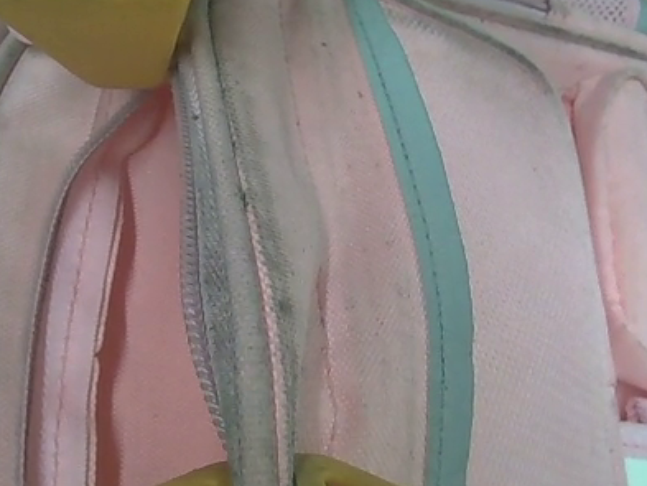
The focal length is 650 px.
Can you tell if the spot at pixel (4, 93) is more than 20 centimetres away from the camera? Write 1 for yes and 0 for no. 0
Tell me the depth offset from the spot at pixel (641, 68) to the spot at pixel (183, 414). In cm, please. -9.8 centimetres
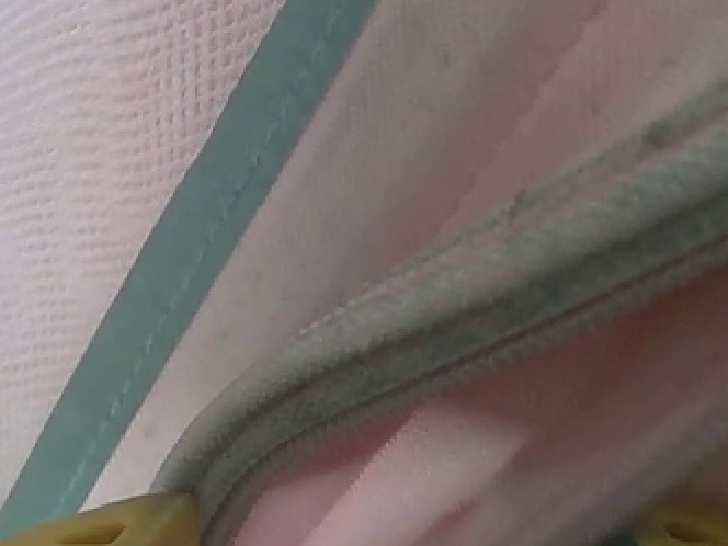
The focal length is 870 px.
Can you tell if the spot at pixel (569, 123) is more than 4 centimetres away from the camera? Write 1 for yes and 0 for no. 1
